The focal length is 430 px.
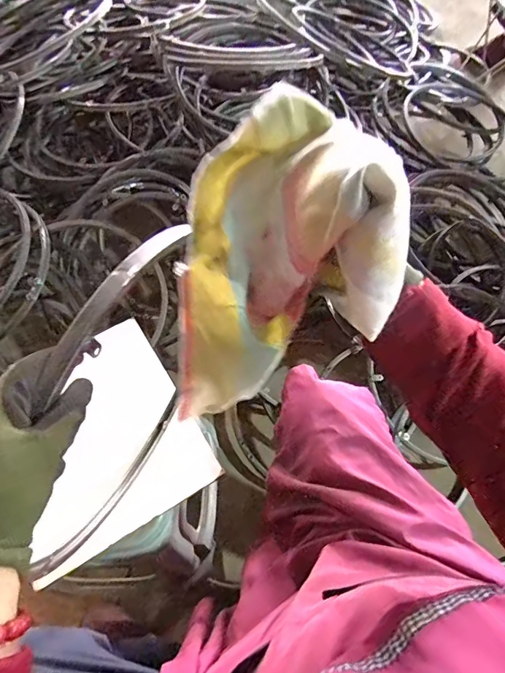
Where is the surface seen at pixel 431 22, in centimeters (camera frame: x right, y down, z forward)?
(88.0, -154.4, 210.5)

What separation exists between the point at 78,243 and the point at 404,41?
133.6 cm

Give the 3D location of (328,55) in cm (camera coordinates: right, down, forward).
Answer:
(20.2, -74.2, 113.2)

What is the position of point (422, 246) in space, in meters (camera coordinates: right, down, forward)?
(0.449, -0.239, 1.135)

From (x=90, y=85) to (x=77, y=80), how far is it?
3.6 cm

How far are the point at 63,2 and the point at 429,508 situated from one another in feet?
5.67

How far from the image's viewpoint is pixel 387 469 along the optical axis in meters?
0.53

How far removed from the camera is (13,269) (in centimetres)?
97.5

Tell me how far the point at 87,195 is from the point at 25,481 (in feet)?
2.98

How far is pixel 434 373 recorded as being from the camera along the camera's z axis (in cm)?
31.7

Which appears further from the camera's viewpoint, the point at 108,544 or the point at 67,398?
the point at 108,544

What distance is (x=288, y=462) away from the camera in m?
0.60

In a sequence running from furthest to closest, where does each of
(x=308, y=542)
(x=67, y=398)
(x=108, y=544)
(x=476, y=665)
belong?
(x=108, y=544) > (x=308, y=542) > (x=67, y=398) > (x=476, y=665)

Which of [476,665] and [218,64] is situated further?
[218,64]

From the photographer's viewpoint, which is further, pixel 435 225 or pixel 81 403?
pixel 435 225

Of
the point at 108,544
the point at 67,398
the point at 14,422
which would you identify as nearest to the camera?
the point at 14,422

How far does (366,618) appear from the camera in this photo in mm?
317

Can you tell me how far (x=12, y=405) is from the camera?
0.27 m

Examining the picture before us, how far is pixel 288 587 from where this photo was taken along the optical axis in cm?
57.3

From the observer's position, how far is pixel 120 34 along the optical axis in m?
1.24

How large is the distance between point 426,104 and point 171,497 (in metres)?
1.55

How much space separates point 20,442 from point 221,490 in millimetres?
756

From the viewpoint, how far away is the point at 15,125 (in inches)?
43.68
